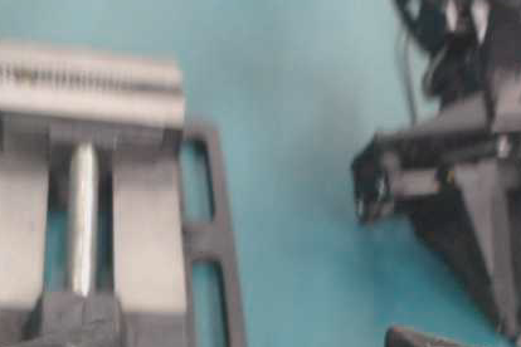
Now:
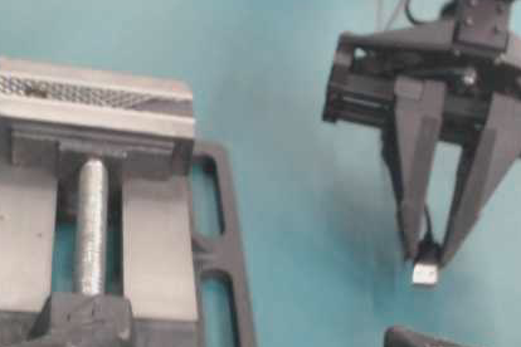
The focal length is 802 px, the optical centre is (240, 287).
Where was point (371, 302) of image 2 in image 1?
[360, 285]
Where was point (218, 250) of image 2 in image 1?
[208, 235]
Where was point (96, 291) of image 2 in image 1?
[87, 285]
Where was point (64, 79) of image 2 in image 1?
[54, 67]
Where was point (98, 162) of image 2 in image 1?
[88, 151]
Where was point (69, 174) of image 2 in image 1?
[60, 161]
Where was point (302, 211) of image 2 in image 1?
[293, 192]
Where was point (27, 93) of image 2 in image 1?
[16, 82]
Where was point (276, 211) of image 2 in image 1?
[267, 193]
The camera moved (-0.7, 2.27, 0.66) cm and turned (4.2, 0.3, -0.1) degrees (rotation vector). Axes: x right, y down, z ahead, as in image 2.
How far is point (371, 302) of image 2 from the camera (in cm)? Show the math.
Match in image 1: (360, 285)
Lens distortion: small
Without the rotation = (360, 285) rotated by (-4.2, -0.3, 0.1) degrees = (356, 344)
Shift in y = 344 - 302 = 42 px
Pixels from centre = 344 - 287 = 57 px
Depth = (focal length * move down - pixels from centre * move ahead) / shift = (802 * 2.27 - 57 * 0.66) / 42 = (1820.54 - 37.62) / 42 = 1782.92 / 42 = 42.5 cm
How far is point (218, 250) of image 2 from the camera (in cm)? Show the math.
Match in image 1: (208, 235)
Lens distortion: small
Without the rotation = (208, 235) rotated by (-4.2, -0.3, 0.1) degrees = (204, 294)
Shift in y = 294 - 250 = 44 px
Pixels from centre = 294 - 287 = 7 px
Depth = (focal length * move down - pixels from centre * move ahead) / shift = (802 * 2.27 - 7 * 0.66) / 44 = (1820.54 - 4.62) / 44 = 1815.92 / 44 = 41.3 cm
